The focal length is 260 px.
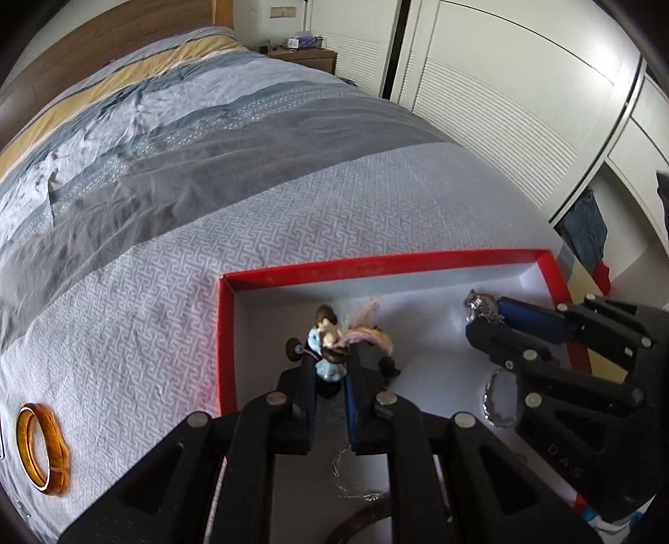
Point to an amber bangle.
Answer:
(40, 448)

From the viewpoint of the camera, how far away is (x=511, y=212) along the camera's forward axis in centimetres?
20.1

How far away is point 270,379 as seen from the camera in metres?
0.112

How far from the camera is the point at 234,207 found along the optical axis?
0.165 metres

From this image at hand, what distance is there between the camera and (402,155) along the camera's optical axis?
0.218 meters

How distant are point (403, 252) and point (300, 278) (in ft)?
0.254

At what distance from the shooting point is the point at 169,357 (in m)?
0.111

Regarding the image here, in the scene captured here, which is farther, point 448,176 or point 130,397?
point 448,176

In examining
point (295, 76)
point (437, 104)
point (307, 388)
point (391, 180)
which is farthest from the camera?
point (437, 104)

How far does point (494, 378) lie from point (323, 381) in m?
0.104

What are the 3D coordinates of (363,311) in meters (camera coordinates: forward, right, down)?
(0.135, 0.017, 0.016)

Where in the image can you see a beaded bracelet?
[328, 331]

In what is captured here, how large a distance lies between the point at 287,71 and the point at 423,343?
1.739 ft

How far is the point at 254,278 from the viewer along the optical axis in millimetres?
104

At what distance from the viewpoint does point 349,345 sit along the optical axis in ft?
0.362

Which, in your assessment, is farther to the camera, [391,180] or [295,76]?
[295,76]

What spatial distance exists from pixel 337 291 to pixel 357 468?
89 millimetres

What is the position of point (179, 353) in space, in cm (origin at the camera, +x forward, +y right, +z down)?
(11.3, -7.9, 3.7)

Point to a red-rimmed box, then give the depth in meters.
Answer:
(376, 265), 0.114 meters

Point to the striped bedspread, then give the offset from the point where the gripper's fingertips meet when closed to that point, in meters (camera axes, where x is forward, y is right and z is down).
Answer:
(251,176), offset (0.055, -0.063, -0.118)

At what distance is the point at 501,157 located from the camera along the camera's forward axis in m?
0.686
